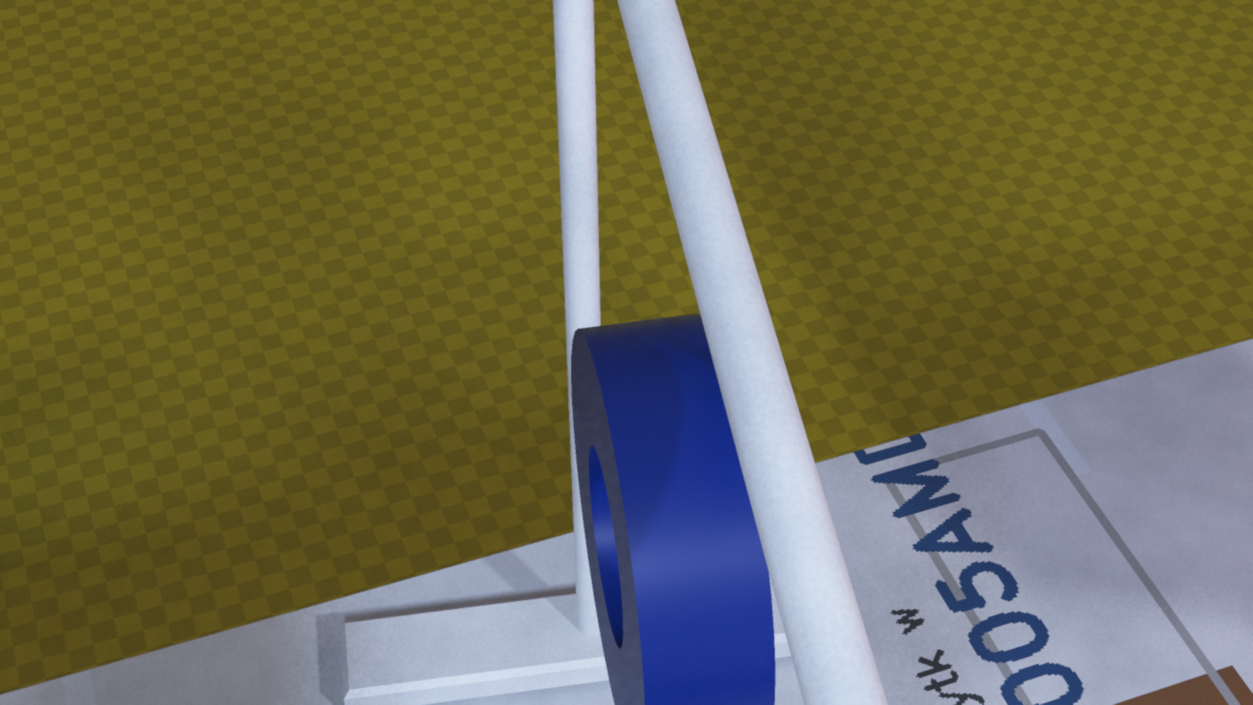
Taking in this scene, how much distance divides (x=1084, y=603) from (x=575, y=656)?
0.557 feet

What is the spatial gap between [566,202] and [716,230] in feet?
0.700

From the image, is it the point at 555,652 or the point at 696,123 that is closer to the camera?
the point at 696,123

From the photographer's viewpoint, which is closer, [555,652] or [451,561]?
[555,652]

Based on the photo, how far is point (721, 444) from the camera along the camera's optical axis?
27.1 centimetres

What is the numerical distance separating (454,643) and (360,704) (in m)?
0.035

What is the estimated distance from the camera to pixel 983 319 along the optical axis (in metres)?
1.793

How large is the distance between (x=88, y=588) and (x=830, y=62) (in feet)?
3.199

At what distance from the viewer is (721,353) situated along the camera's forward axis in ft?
0.851

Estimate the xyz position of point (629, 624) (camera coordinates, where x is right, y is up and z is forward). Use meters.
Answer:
(0.000, -0.040, 0.279)

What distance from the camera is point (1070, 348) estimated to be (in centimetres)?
176.5

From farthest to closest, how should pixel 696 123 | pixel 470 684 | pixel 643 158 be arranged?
1. pixel 643 158
2. pixel 470 684
3. pixel 696 123

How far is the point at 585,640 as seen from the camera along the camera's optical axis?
609mm

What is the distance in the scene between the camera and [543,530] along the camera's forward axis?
5.297ft

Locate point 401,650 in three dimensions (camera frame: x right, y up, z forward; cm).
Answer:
(-7.1, -9.4, 60.7)

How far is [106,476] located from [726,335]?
1.479 metres

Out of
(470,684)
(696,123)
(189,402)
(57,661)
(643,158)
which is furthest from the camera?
(643,158)

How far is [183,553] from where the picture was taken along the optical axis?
1.600 meters

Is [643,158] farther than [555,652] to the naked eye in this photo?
Yes

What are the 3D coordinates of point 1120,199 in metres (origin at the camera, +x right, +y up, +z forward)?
(0.492, 0.153, 1.915)

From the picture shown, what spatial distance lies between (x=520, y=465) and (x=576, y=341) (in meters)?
1.370

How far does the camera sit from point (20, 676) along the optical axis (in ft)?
4.961

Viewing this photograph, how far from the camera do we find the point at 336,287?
183.0 centimetres
